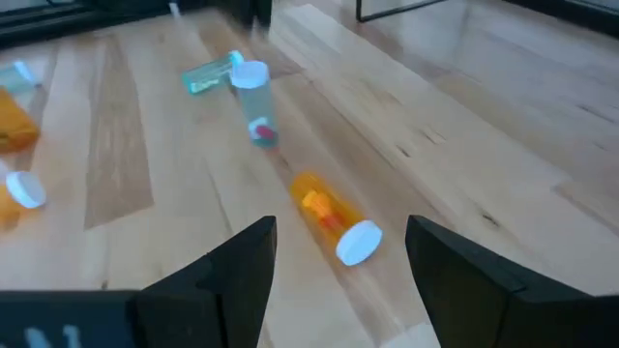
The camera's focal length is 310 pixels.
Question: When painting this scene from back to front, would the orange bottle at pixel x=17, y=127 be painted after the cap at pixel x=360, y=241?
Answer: no

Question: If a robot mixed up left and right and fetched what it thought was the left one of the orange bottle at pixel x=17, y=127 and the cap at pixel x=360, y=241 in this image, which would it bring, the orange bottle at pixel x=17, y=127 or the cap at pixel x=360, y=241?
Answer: the cap

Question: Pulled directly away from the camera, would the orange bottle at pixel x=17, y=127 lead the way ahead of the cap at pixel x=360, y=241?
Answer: yes

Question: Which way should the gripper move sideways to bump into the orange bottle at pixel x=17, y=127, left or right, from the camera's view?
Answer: left

